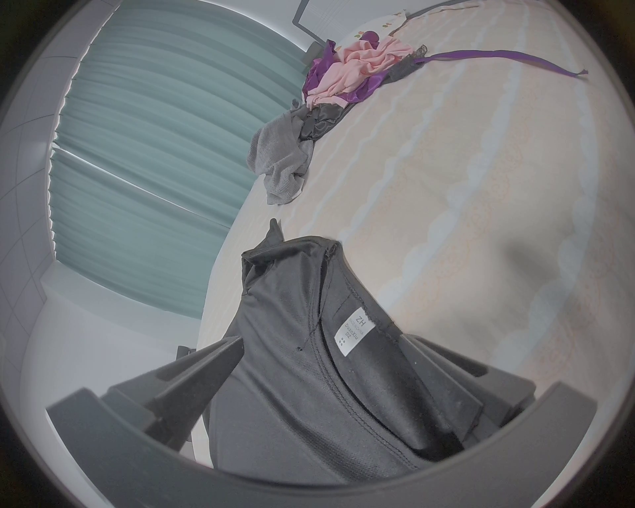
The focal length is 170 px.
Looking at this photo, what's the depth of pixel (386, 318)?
About 11 cm.
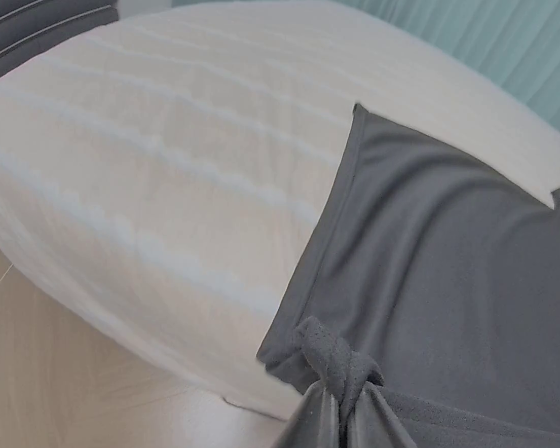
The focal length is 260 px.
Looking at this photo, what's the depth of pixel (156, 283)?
About 17 cm.
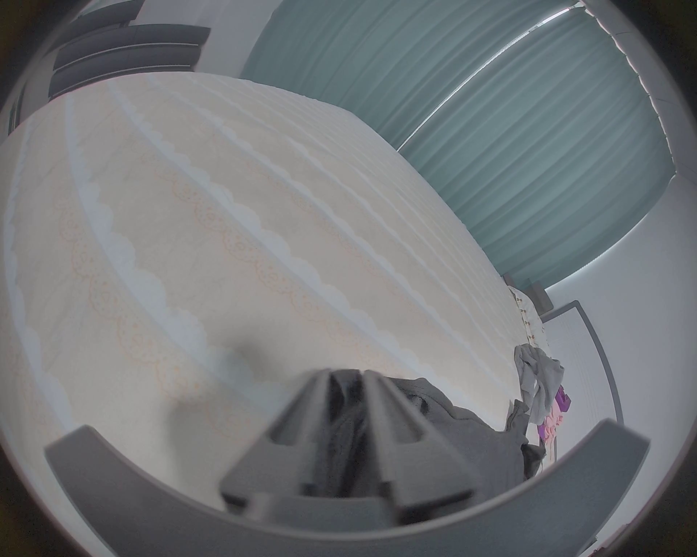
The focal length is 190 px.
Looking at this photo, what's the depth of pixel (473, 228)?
About 124 cm.
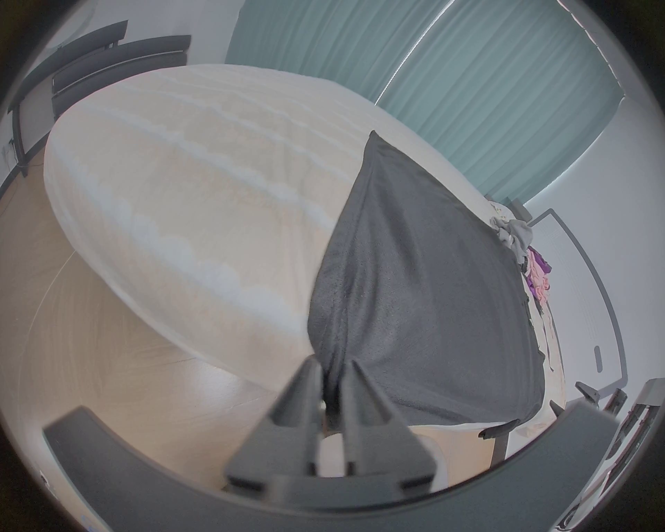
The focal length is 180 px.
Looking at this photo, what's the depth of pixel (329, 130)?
About 24 cm.
